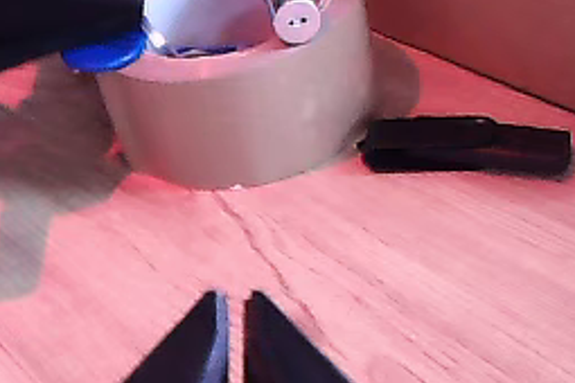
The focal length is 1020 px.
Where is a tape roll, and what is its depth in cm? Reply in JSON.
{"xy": [251, 116], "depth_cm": 35.8}
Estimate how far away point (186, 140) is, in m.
0.371
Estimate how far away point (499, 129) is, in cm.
35.0
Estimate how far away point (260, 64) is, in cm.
35.1
